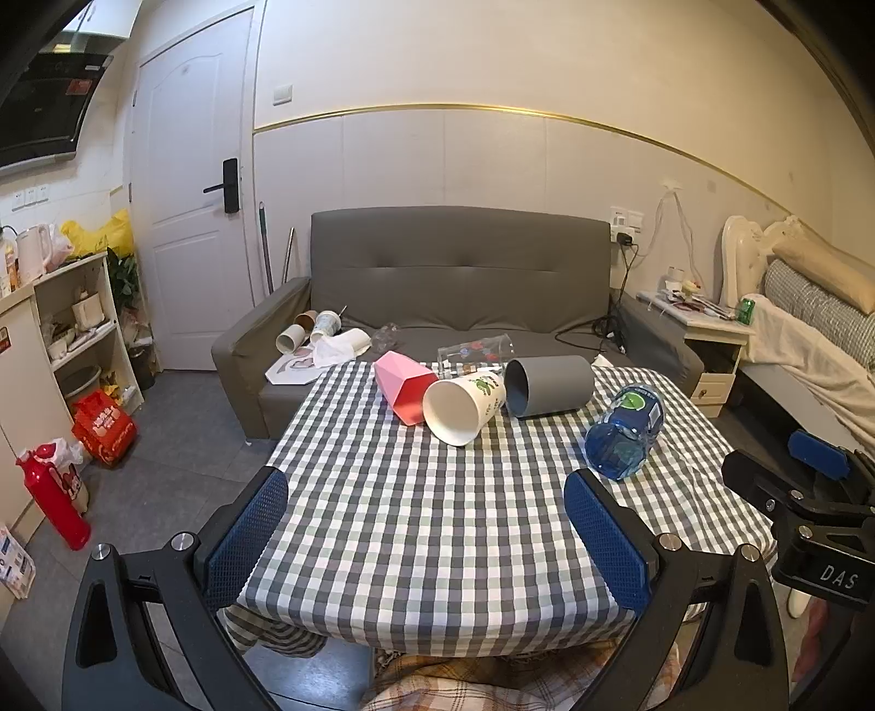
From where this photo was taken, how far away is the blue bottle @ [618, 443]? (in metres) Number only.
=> 0.282
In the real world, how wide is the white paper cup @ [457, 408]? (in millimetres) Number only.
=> 91
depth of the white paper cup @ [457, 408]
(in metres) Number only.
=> 0.348
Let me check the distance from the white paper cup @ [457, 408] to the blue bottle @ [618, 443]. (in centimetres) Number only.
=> 16.9
